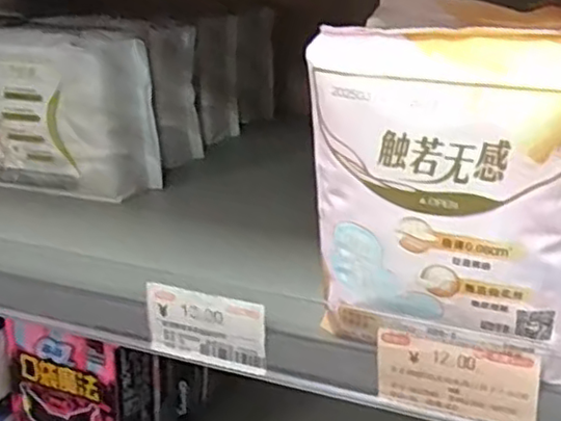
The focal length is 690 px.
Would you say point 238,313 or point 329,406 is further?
point 329,406

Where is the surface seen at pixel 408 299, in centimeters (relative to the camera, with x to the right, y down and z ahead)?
(4.4, 3.1, 23.8)

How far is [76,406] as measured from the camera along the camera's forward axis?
14.72 inches

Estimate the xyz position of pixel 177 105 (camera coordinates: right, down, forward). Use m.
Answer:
(-0.067, -0.069, 0.452)

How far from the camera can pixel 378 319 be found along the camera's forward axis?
248mm

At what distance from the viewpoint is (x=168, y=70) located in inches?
17.45

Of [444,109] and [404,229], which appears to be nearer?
[444,109]

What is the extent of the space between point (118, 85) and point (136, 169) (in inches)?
2.02

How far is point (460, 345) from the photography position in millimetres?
239

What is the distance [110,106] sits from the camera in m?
0.39

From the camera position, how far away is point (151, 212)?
0.43m

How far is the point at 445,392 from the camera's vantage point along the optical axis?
0.25 m

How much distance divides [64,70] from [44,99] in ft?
0.07

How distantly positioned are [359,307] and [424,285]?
0.03 m

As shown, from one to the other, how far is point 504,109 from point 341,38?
0.06 metres

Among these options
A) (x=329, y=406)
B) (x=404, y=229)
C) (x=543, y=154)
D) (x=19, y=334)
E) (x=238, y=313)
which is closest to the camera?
(x=543, y=154)

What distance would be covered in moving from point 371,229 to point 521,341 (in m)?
0.06

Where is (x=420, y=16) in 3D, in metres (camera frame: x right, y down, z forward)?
(0.057, -0.079, 0.277)

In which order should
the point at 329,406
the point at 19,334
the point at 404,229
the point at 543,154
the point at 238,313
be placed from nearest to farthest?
the point at 543,154, the point at 404,229, the point at 238,313, the point at 19,334, the point at 329,406

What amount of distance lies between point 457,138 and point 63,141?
0.838 ft

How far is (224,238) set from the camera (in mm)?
463

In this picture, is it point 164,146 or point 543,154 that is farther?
point 164,146

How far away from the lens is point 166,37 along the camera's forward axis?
17.18 inches
